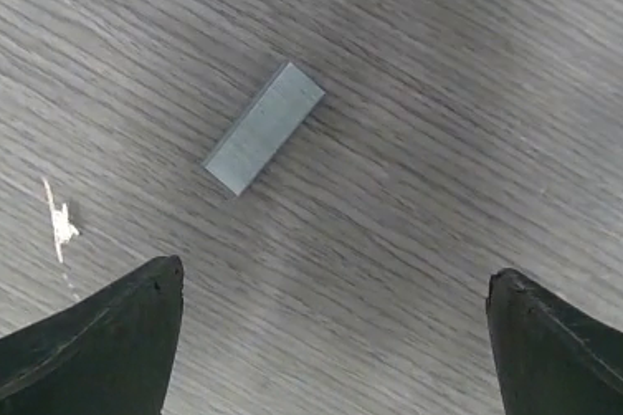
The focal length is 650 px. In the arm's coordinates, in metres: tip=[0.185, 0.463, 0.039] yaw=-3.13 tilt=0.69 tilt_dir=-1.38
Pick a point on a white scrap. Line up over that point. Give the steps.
White scrap: pixel (65, 230)
Where the gripper would land: (345, 254)
Error right in the image ≈ -0.077 m
Error up in the image ≈ 0.004 m
Image right, in the arm's axes = (cos(yaw), sin(yaw)) = (cos(-3.13), sin(-3.13)) = (-1.000, -0.012)
Image up, in the arm's axes = (-sin(yaw), cos(yaw)) = (0.012, -1.000)
Move = error right × image right + error up × image up = -0.077 × (-1.000, -0.012) + 0.004 × (0.012, -1.000) = (0.077, -0.003) m
New position = tip + move = (0.185, 0.463) + (0.077, -0.003) = (0.262, 0.460) m
Distance to move = √(0.077² + (-0.003)²) = 0.077 m
Lined up before moving (within 0.02 m)? 0.077 ≥ 0.02, so no
